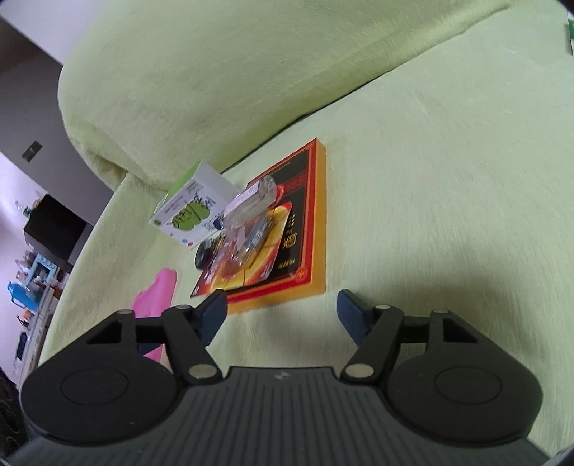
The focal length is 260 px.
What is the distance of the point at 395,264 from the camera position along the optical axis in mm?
145

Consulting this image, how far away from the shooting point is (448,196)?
140 millimetres

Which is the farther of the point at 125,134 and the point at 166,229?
the point at 125,134

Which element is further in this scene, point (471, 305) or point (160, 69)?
point (160, 69)

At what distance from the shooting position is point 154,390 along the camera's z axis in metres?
0.046

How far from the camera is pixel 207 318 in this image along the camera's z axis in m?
0.104

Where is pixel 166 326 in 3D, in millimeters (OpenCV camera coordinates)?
(-37, 32, 76)

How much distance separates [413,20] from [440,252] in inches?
11.63

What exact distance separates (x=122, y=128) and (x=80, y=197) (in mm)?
1424

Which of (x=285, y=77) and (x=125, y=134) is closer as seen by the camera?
(x=285, y=77)

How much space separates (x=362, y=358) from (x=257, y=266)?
0.147m

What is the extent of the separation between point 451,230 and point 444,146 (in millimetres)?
73

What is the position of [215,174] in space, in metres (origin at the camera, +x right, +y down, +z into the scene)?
(-0.084, -0.067, 0.330)

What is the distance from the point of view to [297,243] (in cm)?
19.7

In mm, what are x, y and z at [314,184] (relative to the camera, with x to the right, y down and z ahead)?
(29, -36, 226)

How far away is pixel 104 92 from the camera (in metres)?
0.374

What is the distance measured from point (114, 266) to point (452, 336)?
573 millimetres

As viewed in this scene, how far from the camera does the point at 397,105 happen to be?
0.231m

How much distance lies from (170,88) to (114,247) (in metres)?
0.348

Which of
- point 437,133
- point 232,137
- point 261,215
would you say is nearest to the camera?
point 437,133

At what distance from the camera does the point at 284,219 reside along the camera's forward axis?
22.2 centimetres

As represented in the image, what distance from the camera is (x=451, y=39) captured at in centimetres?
22.0

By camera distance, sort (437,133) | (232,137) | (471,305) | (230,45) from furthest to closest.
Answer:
(232,137) → (230,45) → (437,133) → (471,305)
